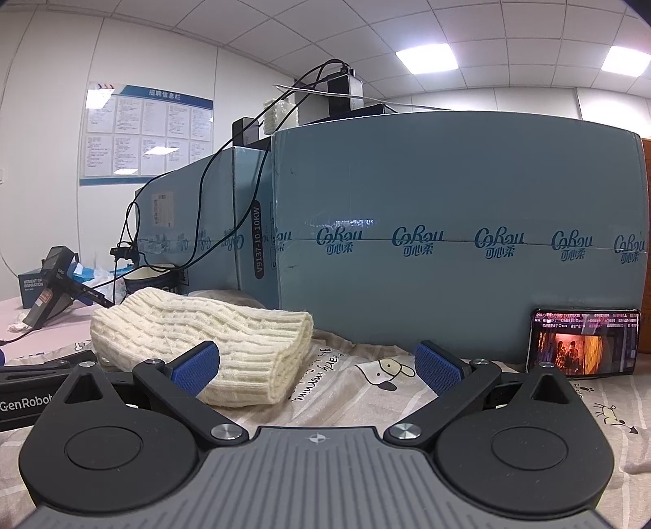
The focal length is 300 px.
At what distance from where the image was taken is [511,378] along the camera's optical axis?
2.99 inches

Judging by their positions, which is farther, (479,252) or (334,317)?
(334,317)

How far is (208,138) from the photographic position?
7.850ft

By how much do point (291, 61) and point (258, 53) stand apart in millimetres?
409

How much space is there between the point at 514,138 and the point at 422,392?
0.871 feet

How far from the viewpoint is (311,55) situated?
8.634ft

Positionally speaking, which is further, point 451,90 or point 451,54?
point 451,90

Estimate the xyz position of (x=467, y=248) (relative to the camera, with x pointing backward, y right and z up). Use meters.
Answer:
(-0.282, 0.155, 0.023)

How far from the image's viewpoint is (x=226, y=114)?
8.205 ft

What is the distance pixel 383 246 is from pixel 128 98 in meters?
2.414

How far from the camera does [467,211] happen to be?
27.6 cm

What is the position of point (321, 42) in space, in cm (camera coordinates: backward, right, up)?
(-236.4, 5.6, 224.2)

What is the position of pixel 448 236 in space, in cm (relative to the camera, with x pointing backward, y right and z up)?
(-28.9, 13.6, 3.5)

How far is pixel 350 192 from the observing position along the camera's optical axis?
0.328 m

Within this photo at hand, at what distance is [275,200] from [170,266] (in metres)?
0.330

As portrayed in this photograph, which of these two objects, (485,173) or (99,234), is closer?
(485,173)

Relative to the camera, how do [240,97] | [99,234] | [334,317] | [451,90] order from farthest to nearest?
[451,90] > [240,97] > [99,234] > [334,317]

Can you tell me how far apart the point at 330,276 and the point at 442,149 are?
190 millimetres

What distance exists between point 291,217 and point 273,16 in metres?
2.597

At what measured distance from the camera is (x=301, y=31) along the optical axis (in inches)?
85.02

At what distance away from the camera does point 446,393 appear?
0.070 meters

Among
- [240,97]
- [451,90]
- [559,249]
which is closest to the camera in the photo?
[559,249]

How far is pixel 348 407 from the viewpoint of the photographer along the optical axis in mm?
231
